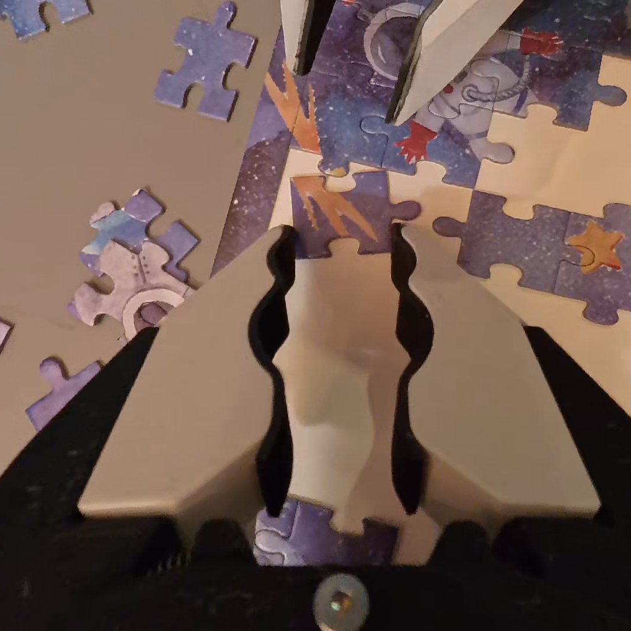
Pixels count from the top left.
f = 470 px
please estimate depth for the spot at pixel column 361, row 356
The depth is 151 mm.
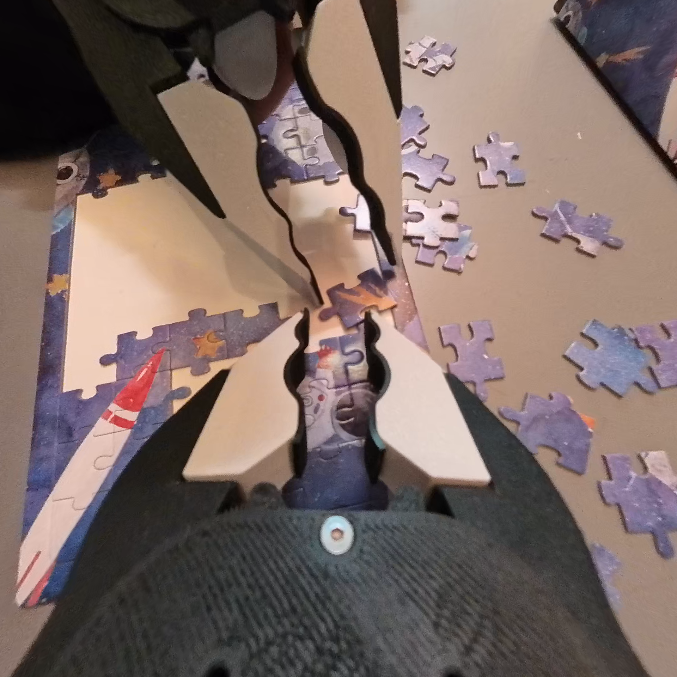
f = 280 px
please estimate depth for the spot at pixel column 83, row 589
The depth is 47 mm.
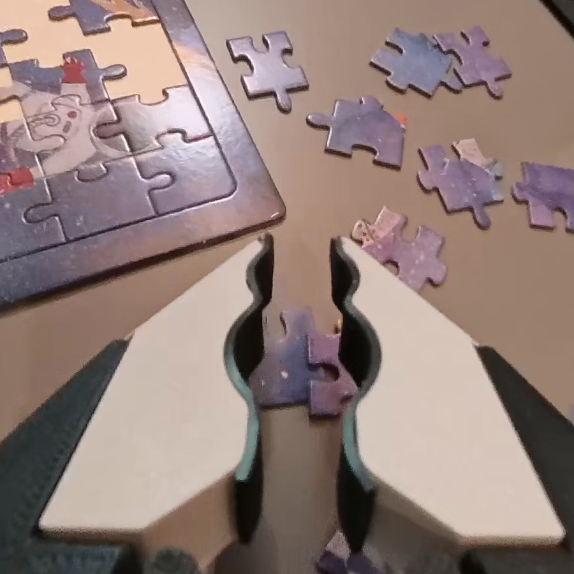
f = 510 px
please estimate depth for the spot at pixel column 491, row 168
The depth is 215 mm.
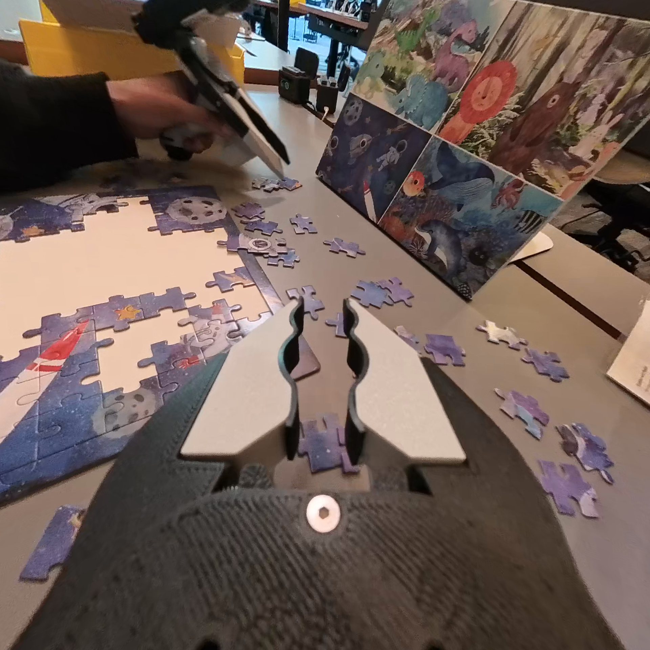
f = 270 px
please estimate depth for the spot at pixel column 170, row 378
The depth is 188 mm.
